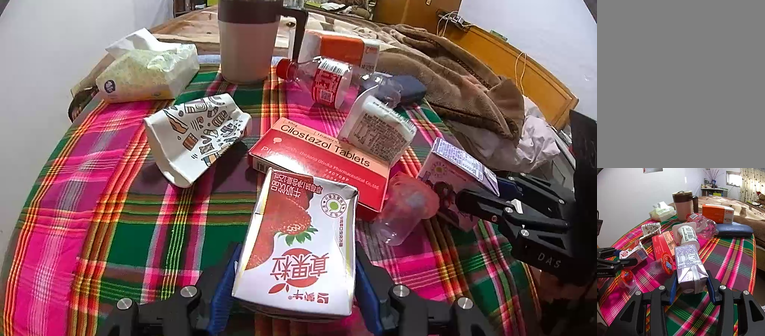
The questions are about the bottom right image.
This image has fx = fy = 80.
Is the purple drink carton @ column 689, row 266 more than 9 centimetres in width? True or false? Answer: false
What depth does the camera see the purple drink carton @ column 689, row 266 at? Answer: 0.101 metres or so.
